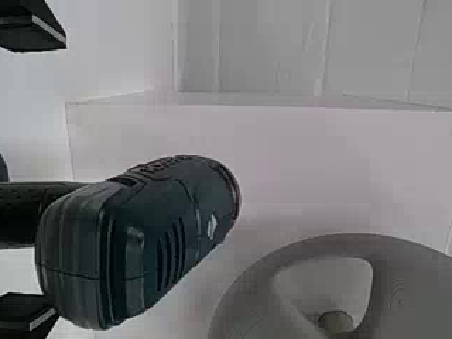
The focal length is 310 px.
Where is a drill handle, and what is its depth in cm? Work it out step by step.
Location: (16, 215)
Endpoints: (22, 183), (23, 246)
Apparent size = sqrt((23 - 22)^2 + (246 - 183)^2) = 63 px
Actual size ≈ 2.7 cm
Distance from the camera = focal length * actual size / apparent size = 310 * 2.7 / 63 = 13.3 cm
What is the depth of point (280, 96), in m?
0.46
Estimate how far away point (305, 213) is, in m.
0.32
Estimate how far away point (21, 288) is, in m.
0.26
